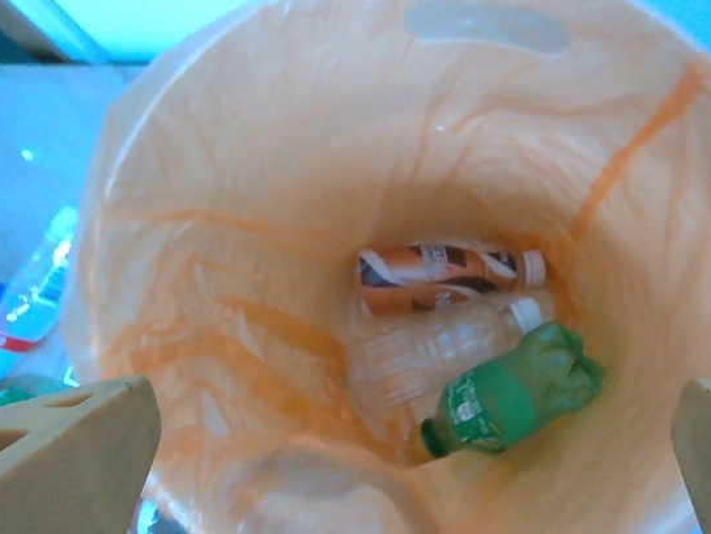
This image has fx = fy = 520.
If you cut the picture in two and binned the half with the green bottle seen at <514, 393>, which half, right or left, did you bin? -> Right
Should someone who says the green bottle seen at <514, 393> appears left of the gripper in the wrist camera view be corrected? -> Yes
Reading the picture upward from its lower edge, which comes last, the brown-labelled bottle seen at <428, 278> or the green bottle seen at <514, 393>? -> The brown-labelled bottle
